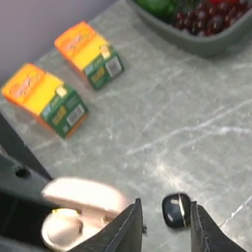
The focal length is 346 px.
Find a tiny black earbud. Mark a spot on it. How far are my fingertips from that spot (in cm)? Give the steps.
Where the fingertips would meet: at (164, 213), depth ≈ 14.9 cm
Tiny black earbud: at (175, 211), depth ≈ 50.1 cm
Forward = object depth − fingertip depth = 50.1 − 14.9 = 35.2 cm
Right of the fingertips ≈ 0.3 cm
Down from the fingertips ≈ 4.1 cm
Total distance = √(forward² + right² + down²) = √(35.2² + 0.3² + 4.1²) = 35.4 cm
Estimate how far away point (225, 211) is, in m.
0.513
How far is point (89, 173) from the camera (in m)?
0.577
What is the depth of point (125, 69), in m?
0.657
